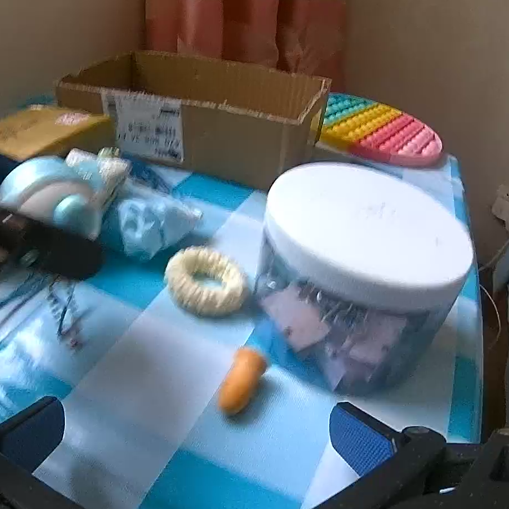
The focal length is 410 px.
### Please state which is bigger in real life, the orange earplug or the cream scrunchie.
the cream scrunchie

### Image-space vertical direction needed to move the orange earplug onto the cardboard box at column 232, row 120: up or down?
up

### i need to know: does the cardboard box at column 232, row 120 go farther from the camera or closer to the camera when it's moved to the orange earplug?
closer

### In the photo, is the white lid further right or further left than the orange earplug?
right

